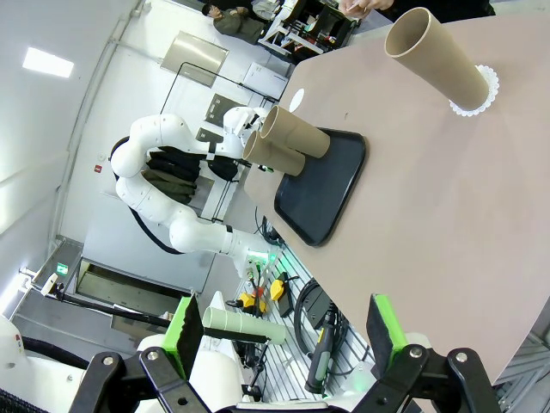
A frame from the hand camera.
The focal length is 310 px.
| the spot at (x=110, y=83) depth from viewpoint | 368cm. |
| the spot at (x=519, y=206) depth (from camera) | 29cm. |
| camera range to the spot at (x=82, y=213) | 411cm. |
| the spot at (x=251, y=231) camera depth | 359cm. |
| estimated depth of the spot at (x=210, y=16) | 355cm. |
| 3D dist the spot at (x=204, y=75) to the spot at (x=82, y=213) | 275cm. |
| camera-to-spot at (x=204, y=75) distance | 403cm. |
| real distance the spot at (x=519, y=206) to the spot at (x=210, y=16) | 438cm. |
